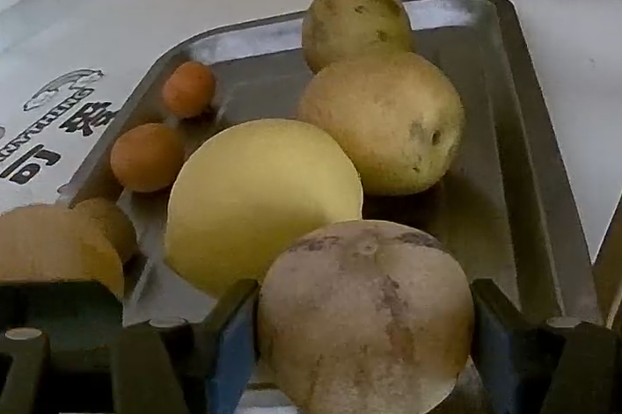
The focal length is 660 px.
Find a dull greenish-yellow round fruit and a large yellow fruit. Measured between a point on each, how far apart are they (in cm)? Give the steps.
Dull greenish-yellow round fruit: at (355, 17), depth ≈ 28.3 cm
Large yellow fruit: at (262, 184), depth ≈ 18.4 cm
Offset across the image ≈ 7.0 cm
Depth offset = 28.3 − 18.4 = 9.9 cm
Distance = √(offset across the image² + depth offset²) = √(7.0² + 9.9²) = 12.1 cm
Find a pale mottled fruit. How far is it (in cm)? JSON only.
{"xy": [365, 319], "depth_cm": 11.6}
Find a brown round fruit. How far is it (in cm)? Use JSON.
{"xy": [145, 160], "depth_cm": 26.8}
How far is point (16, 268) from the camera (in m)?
0.145
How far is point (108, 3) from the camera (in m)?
0.533
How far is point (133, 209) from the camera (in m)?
0.270
